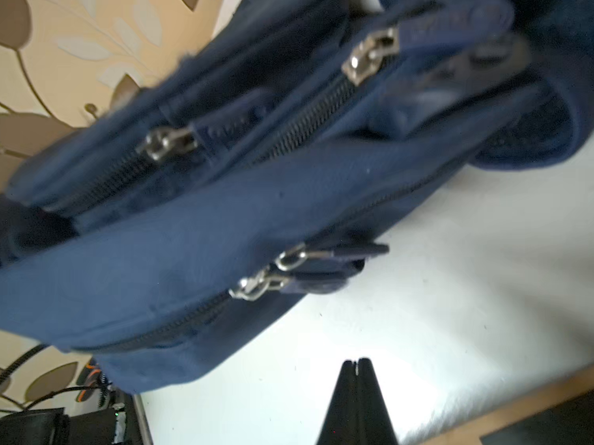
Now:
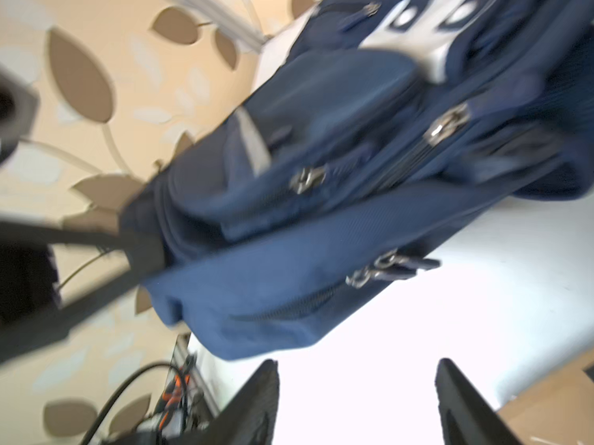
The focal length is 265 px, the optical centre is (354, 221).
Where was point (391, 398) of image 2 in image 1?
[295, 415]
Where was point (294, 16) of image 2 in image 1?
out of view
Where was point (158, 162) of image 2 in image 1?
[88, 108]
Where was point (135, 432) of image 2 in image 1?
[28, 413]
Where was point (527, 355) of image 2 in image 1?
[431, 399]
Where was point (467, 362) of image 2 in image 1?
hidden
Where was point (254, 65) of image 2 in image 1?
[218, 7]
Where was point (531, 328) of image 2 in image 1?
[440, 369]
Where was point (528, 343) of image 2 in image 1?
[434, 385]
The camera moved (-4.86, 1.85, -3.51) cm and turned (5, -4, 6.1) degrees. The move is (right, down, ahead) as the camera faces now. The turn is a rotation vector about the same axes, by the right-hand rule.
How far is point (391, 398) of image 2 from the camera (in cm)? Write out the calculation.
Match in image 1: (295, 415)
Lens distortion: small, but non-square pixels can throw off triangulation
Estimated depth ≈ 23.2 cm
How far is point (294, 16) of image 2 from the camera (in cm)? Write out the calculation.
Match in image 1: out of view, so can't triangulate
Estimated depth ≈ 59.0 cm
